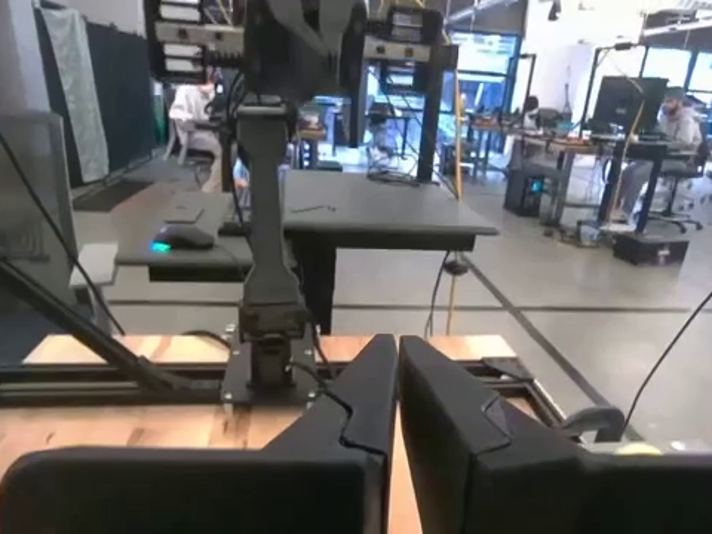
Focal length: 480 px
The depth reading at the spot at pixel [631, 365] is 250cm.
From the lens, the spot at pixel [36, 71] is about 443cm away.
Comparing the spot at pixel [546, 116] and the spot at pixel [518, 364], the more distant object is the spot at pixel [546, 116].
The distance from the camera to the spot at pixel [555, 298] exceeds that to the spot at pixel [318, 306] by 221cm.
